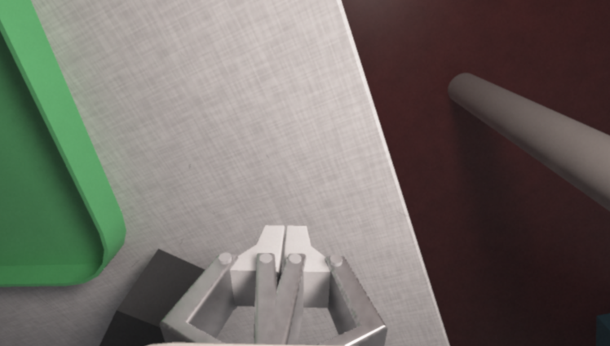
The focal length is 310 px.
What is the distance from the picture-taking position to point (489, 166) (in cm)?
108.1

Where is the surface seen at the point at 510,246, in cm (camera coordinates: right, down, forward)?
(83.2, 29.5, 124.5)

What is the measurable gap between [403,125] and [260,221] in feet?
2.99

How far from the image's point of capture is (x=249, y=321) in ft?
0.86

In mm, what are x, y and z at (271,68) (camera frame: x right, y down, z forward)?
(-18, -55, 162)

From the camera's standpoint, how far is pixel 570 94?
95.1cm

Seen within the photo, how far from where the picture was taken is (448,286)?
137.1 centimetres

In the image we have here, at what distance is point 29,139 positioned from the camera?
0.19 metres

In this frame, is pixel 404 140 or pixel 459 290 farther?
pixel 459 290

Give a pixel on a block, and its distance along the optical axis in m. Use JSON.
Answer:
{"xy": [148, 304], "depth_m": 0.194}

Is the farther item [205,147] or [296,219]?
[296,219]

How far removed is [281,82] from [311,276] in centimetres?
10.2

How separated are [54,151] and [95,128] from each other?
3.2 centimetres

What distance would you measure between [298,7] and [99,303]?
28.0 cm

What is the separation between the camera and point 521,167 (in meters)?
1.08

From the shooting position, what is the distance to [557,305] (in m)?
1.39

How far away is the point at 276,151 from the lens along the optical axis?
18.5 centimetres

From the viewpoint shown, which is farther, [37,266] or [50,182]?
[37,266]
